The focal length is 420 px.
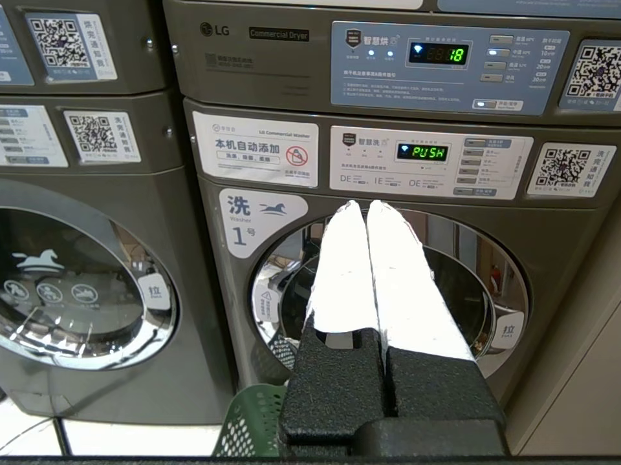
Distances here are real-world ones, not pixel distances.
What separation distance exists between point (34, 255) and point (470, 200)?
829 mm

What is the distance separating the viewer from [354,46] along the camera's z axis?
51.1 centimetres

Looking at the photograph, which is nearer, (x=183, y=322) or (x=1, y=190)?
(x=1, y=190)

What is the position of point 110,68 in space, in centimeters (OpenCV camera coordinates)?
(-28.0, -23.1, 60.4)

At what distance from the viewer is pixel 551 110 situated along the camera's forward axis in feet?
1.74

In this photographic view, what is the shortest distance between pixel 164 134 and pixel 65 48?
0.17m

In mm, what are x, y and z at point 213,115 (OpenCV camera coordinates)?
(-138, -167, 610)

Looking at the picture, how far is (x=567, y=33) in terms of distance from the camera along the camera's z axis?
47.3 centimetres

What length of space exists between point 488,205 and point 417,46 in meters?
0.27

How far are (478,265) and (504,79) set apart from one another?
1.058 ft

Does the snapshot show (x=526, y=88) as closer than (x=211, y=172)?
Yes

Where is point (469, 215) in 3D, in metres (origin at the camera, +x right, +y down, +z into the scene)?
(0.248, -0.027, 0.647)

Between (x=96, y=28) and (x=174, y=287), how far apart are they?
19.52 inches

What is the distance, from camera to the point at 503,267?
713 millimetres

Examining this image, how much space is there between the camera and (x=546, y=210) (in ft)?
2.08

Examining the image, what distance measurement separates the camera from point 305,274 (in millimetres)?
771

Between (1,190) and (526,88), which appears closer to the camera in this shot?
(526,88)

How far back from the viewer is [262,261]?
77.1 centimetres

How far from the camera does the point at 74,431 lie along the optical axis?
1.24m

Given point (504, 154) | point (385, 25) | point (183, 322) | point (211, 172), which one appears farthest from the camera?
point (183, 322)

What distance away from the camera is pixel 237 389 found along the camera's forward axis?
1171 millimetres

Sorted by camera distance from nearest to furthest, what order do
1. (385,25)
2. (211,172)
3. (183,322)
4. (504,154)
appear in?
(385,25) → (504,154) → (211,172) → (183,322)

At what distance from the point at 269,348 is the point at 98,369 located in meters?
0.45
